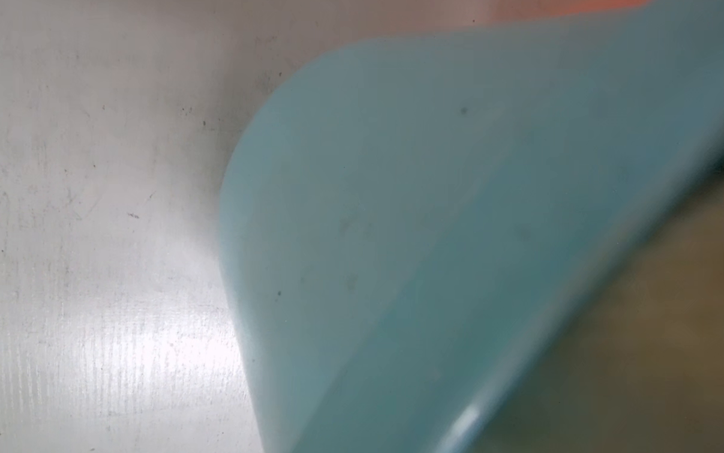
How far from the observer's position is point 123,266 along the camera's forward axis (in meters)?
0.222

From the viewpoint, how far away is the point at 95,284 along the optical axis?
0.215 meters

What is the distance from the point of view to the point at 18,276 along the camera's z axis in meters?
0.193

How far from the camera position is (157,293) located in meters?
0.236

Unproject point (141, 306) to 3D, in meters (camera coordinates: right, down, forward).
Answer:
(-0.140, 0.047, 0.232)

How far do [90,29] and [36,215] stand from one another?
0.096 metres

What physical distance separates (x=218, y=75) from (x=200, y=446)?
24.2cm

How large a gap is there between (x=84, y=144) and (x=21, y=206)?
0.148ft

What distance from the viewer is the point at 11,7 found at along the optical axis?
0.572 feet

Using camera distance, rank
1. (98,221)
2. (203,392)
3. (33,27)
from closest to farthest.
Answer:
(33,27)
(98,221)
(203,392)

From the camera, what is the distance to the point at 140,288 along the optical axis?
23.0cm

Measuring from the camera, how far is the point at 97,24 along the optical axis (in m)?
0.195

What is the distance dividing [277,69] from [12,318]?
0.679 feet

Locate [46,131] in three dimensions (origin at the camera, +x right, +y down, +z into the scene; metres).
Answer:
(-0.165, -0.047, 0.190)

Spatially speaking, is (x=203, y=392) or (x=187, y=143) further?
(x=203, y=392)

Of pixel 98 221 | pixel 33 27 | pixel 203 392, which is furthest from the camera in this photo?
pixel 203 392

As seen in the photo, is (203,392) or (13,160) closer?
(13,160)

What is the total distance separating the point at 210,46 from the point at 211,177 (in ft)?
0.230

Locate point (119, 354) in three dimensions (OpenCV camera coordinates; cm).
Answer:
(-15.4, 7.6, 23.0)

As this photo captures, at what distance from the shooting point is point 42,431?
21.3 cm

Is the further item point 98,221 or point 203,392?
point 203,392

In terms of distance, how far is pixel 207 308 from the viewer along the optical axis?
0.840 ft

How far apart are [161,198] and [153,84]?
0.060m
